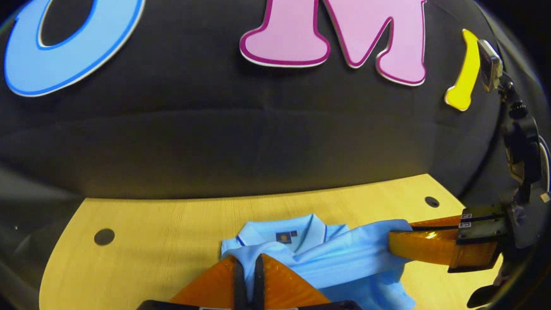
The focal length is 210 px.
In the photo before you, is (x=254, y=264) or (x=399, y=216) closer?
(x=254, y=264)

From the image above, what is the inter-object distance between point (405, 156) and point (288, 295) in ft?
1.639

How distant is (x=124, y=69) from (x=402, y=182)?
28.72 inches

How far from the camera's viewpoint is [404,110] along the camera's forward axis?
13.13 inches

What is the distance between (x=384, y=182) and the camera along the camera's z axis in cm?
54.5

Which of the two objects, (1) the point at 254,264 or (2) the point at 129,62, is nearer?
(1) the point at 254,264

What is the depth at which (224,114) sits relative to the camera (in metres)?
0.270

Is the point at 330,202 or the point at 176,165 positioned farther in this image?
the point at 330,202

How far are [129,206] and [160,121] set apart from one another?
0.954ft

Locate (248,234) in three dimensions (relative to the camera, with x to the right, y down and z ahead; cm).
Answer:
(-4.8, 17.0, 35.2)

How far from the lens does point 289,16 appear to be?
18.5 centimetres

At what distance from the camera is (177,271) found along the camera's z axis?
25.5 cm

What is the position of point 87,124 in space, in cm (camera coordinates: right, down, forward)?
(-27.9, -6.0, 20.3)

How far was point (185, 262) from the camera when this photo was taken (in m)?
0.275

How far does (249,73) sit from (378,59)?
196 mm

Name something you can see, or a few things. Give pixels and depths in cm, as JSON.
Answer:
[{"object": "wooden bench", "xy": [146, 249], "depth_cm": 28.0}, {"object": "light blue shirt", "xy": [328, 256], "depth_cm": 15.1}]

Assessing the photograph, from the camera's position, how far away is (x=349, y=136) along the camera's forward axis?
1.162 ft

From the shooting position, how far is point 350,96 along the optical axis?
29.1cm
